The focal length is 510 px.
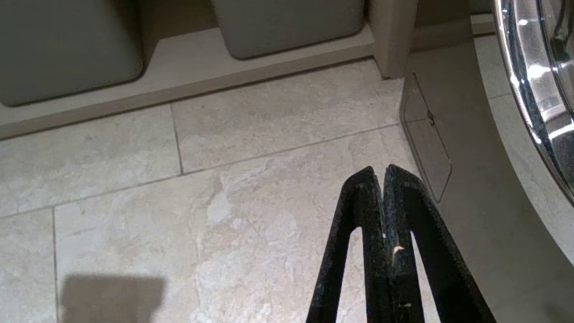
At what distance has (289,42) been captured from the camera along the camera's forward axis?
32.64 inches

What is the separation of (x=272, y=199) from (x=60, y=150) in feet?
1.134

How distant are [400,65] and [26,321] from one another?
0.661 m

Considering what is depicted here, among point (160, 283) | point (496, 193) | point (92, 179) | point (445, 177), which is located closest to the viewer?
point (496, 193)

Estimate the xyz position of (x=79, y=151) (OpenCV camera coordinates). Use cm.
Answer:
(-32.0, -1.4, 83.5)

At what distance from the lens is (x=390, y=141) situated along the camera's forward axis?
797 mm

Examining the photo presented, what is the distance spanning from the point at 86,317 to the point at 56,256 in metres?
0.105

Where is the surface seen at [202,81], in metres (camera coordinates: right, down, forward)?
(-0.131, -0.126, 0.842)

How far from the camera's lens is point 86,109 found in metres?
0.839

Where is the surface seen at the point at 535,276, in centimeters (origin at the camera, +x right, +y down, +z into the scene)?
(23.4, 10.8, 45.1)

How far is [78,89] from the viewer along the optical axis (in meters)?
0.830

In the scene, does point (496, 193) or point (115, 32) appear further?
point (115, 32)

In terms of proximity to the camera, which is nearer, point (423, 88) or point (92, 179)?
point (423, 88)

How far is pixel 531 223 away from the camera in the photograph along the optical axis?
17.09 inches

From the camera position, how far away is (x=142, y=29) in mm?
891

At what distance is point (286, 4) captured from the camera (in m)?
0.759

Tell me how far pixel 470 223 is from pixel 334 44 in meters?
0.395

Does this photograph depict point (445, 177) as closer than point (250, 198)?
Yes

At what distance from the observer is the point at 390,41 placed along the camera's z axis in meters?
0.779

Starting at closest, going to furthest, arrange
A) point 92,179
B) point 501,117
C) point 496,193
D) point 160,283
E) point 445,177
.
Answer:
point 501,117
point 496,193
point 445,177
point 160,283
point 92,179

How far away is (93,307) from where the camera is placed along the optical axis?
0.707 meters

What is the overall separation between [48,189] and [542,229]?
2.283ft

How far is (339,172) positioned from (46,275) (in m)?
0.442
